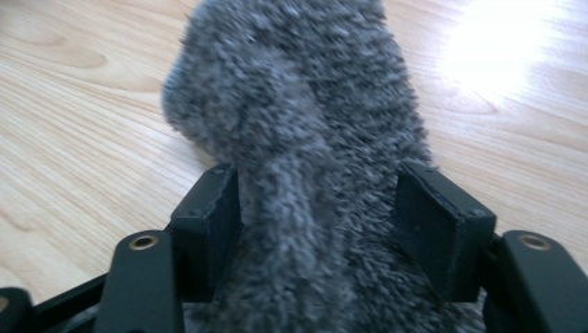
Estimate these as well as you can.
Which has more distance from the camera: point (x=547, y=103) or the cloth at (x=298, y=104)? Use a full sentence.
Ranking the cloth at (x=298, y=104) and point (x=547, y=103) by depth, the farther comes out as point (x=547, y=103).
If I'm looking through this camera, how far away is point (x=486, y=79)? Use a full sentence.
Point (x=486, y=79) appears at a camera distance of 6.1 inches.
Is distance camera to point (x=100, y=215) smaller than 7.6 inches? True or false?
true
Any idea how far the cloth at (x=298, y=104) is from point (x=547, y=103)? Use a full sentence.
Point (x=547, y=103) lies at a distance from the cloth at (x=298, y=104) of about 5.3 inches.
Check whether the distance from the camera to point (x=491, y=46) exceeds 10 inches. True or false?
false
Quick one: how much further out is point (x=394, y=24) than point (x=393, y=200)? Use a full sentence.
Relative to the camera, point (x=394, y=24) is deeper than point (x=393, y=200) by 3.2 inches.
